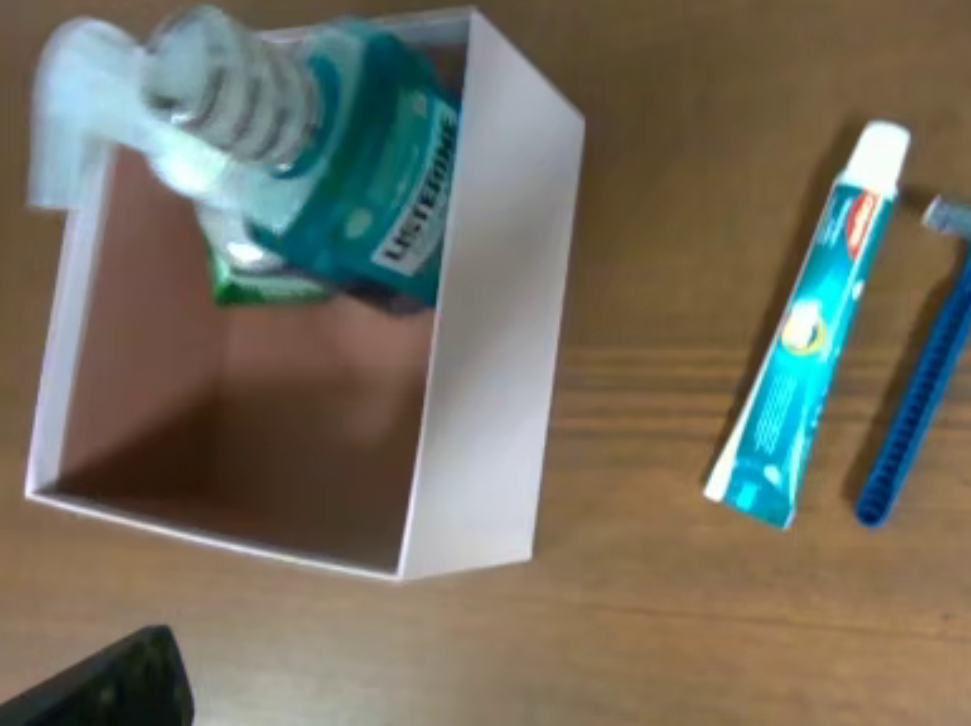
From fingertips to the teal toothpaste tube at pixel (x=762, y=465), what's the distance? 21.6 cm.
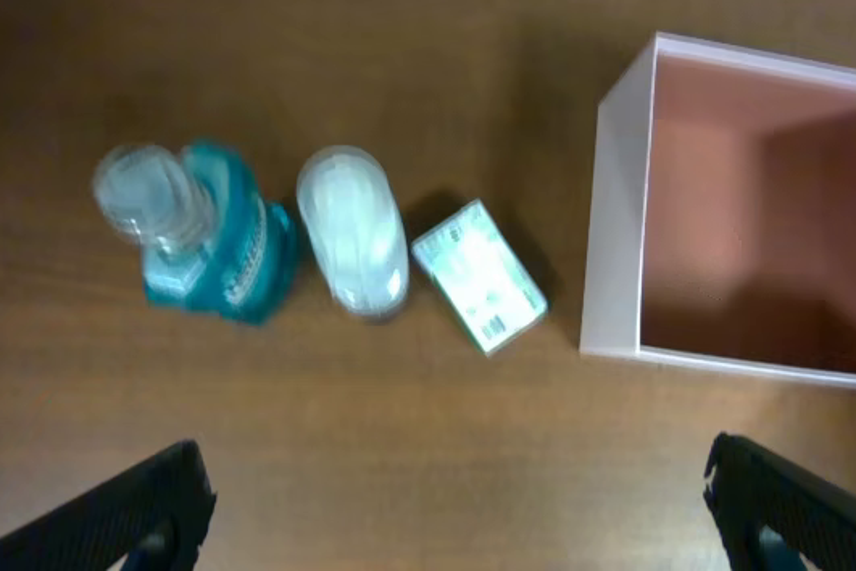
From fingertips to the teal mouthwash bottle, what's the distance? 16.3 cm.
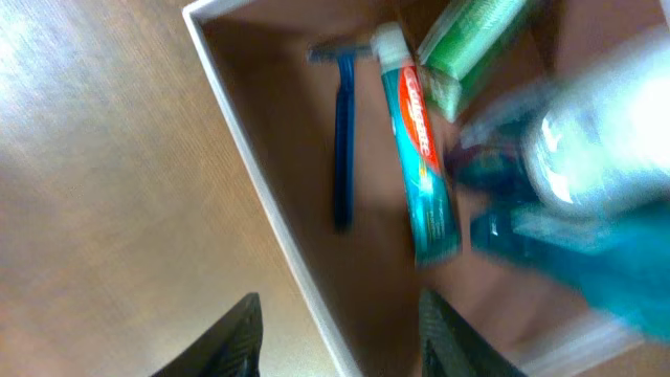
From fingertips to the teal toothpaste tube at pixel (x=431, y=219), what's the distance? 14.6 cm.
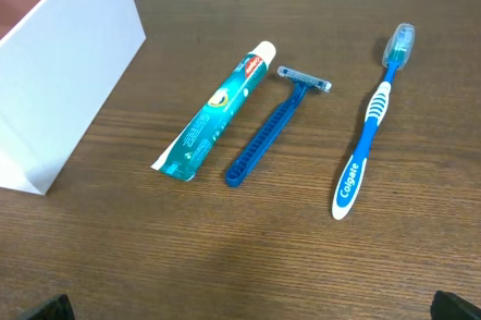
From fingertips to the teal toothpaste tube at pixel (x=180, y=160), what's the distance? 16.7 cm.
